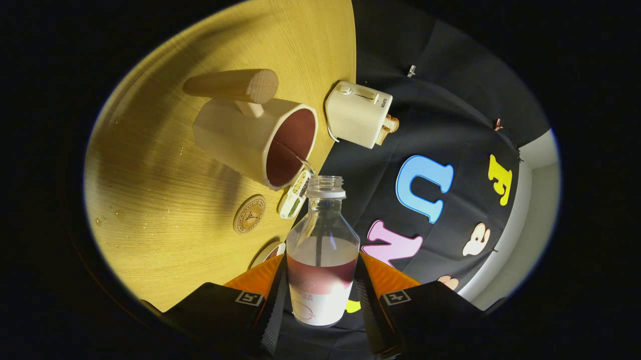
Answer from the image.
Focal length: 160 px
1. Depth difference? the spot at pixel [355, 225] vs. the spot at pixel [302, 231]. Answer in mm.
581
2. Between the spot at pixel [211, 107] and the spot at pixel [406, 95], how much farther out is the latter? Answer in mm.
630
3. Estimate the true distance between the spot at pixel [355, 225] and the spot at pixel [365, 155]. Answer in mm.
367
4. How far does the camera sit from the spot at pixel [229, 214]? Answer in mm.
207
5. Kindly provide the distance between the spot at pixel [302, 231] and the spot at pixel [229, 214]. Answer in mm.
156
